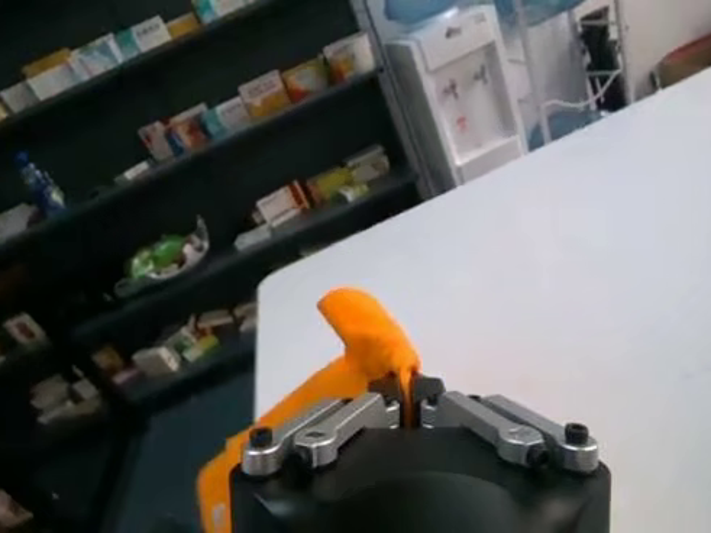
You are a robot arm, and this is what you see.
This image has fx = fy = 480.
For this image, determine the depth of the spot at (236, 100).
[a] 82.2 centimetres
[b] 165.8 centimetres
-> [b]
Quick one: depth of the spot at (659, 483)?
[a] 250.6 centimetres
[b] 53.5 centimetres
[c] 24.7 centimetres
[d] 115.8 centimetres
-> [c]
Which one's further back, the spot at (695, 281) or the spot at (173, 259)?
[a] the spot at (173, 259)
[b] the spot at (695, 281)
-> [a]
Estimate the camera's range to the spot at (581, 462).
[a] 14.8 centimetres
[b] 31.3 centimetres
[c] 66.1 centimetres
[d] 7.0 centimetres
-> [a]
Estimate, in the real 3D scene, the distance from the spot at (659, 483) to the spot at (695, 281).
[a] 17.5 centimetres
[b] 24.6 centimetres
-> [a]
